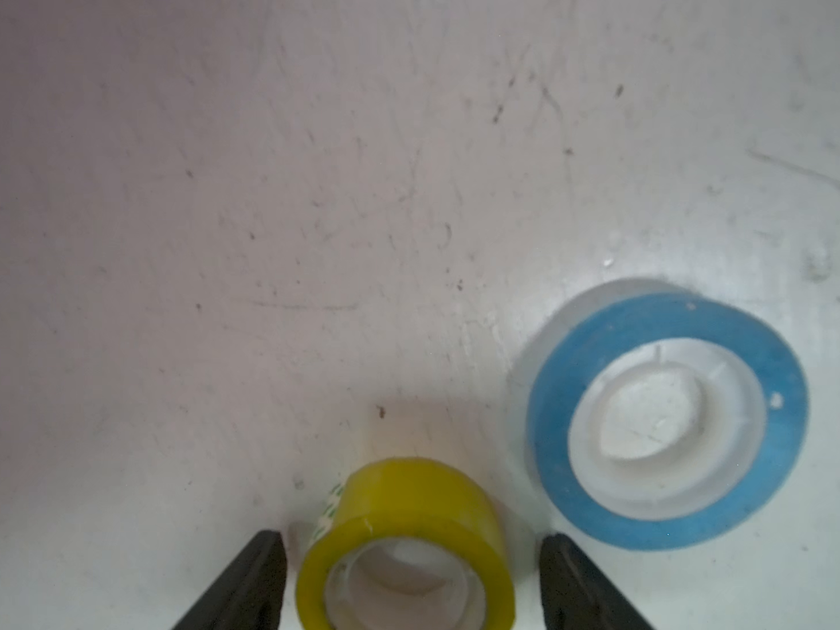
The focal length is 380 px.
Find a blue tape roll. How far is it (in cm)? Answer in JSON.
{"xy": [648, 319], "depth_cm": 7.7}
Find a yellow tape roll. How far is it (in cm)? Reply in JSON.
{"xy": [404, 589], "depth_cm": 10.1}
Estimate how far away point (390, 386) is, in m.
0.089
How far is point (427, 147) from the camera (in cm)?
7.5
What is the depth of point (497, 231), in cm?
7.8
